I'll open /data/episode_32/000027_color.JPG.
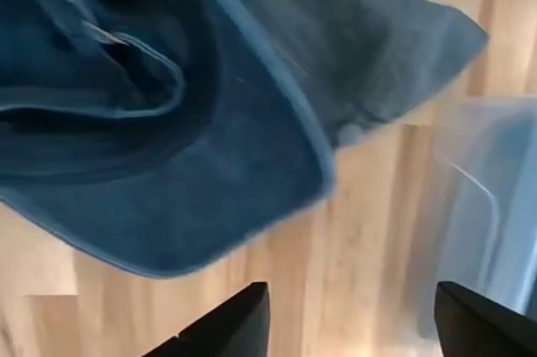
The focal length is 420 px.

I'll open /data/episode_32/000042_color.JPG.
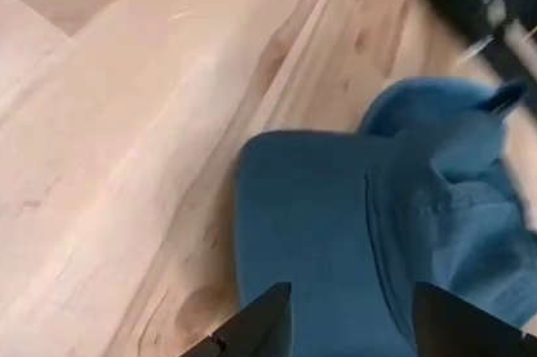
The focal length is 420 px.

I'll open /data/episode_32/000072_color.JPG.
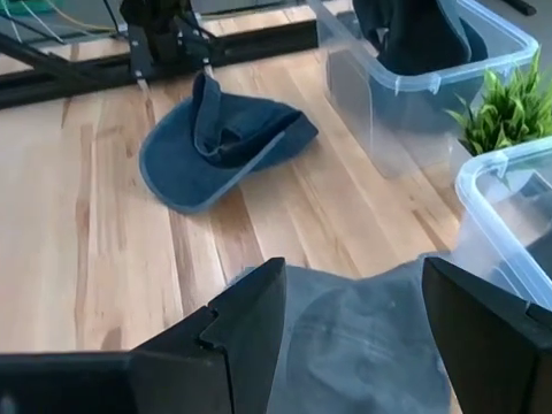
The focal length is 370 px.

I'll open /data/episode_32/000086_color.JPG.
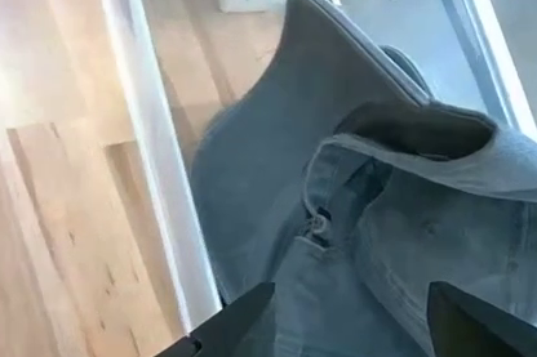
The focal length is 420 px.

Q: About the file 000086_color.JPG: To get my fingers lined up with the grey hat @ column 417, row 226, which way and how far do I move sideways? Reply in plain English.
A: Close to 3.5cm to the right.
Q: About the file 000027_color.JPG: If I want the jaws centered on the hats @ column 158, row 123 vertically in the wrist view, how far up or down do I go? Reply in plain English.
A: Estimate: 2.8cm up.
